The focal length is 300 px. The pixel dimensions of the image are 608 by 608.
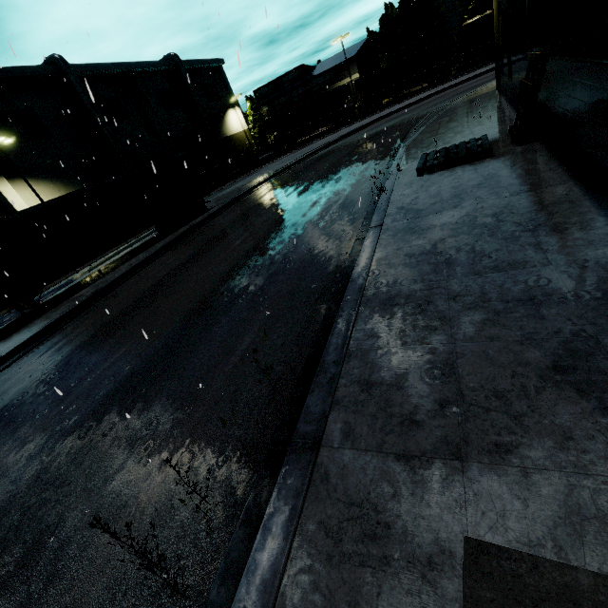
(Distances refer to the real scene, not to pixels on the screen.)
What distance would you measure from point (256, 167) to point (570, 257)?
3629cm

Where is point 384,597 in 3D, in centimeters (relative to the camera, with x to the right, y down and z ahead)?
(52, 189, 196)

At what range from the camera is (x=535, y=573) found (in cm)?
180

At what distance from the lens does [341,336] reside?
4254mm

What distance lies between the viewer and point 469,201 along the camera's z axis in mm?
6434

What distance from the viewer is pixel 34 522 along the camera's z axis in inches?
154

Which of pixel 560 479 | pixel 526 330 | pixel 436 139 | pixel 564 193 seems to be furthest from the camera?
pixel 436 139

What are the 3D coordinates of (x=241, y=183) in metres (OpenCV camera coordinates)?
(-5.49, -10.60, 26.81)

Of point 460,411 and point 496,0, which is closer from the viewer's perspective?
point 460,411

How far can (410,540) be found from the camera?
7.05 feet

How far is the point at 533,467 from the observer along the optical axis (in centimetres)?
223

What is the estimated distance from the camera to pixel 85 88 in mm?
33250

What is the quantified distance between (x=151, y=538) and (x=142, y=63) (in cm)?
5154

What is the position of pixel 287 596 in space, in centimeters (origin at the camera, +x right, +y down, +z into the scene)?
(-12, 206, 214)

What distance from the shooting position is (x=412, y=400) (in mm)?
3053

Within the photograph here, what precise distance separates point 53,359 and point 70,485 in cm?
586

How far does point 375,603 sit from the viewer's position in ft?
6.39

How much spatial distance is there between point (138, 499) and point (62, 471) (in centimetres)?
186

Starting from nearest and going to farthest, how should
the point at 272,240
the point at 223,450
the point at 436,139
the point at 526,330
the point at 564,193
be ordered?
the point at 526,330 → the point at 223,450 → the point at 564,193 → the point at 272,240 → the point at 436,139

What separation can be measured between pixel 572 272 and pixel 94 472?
6.80m

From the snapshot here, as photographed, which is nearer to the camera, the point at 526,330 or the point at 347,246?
the point at 526,330

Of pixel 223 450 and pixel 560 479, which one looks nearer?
pixel 560 479

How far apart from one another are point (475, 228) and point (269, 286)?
4.41 meters
